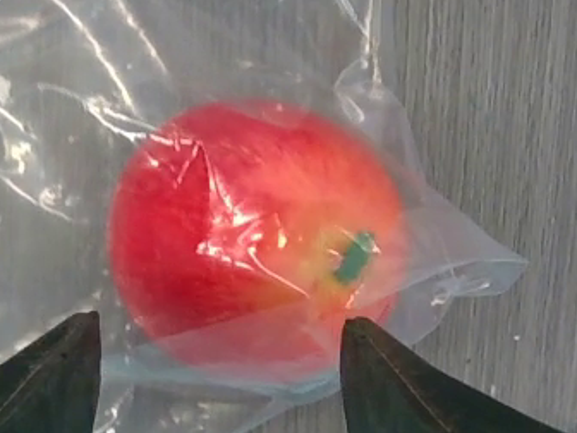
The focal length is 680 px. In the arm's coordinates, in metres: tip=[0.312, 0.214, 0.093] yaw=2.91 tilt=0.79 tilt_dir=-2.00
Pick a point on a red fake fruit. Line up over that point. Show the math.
Red fake fruit: at (255, 239)
Going straight down, the gripper lands at: (206, 315)
Gap right in the image ≈ 0.010 m
Gap up in the image ≈ 0.019 m
Image right, in the arm's axes = (cos(yaw), sin(yaw)) = (cos(2.91), sin(2.91)) = (-0.973, 0.230)
Image up, in the arm's axes = (-sin(yaw), cos(yaw)) = (-0.230, -0.973)
Move = gap right × image right + gap up × image up = 0.010 × (-0.973, 0.230) + 0.019 × (-0.230, -0.973) = (-0.014, -0.016) m
Target = tip + move = (0.312, 0.214) + (-0.014, -0.016) = (0.298, 0.198) m
Distance to move = √((-0.014)² + (-0.016)²) = 0.021 m
Lined up already (within 0.02 m)? 0.021 ≥ 0.02, so no
